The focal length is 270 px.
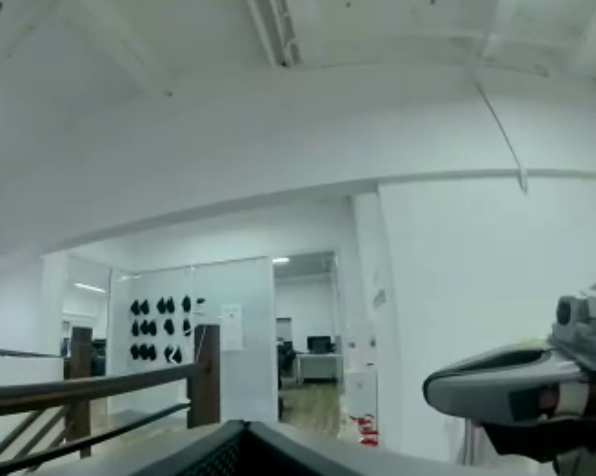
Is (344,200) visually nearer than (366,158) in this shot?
No

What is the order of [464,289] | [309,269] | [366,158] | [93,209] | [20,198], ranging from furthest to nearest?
[309,269] → [20,198] → [93,209] → [366,158] → [464,289]

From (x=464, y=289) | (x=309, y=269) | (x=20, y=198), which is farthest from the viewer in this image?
(x=309, y=269)

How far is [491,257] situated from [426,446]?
46.73 inches

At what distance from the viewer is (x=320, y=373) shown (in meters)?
5.046

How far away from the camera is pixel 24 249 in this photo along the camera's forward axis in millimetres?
2166

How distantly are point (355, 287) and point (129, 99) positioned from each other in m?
3.389

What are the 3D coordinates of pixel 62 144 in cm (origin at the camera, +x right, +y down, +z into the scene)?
(-268.1, -126.2, 252.1)

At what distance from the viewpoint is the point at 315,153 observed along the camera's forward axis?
1942 millimetres

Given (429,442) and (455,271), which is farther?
(455,271)

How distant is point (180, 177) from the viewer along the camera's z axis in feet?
6.758

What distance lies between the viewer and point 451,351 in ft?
4.766

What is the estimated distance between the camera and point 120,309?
145.44 inches

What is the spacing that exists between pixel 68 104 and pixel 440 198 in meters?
3.473

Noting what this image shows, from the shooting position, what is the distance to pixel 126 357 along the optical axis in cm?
351.4

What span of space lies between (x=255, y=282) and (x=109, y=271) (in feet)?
7.785

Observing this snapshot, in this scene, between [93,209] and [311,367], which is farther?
[311,367]

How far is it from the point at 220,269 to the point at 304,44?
2.943 m

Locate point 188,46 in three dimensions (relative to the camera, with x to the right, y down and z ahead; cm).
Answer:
(-88.4, -176.3, 216.0)

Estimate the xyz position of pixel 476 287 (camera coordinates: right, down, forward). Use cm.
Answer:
(109.0, 26.0, 156.1)

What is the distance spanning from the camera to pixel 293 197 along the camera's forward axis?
1.967m

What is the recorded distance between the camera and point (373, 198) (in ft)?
7.212

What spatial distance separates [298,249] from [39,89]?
355.9 cm
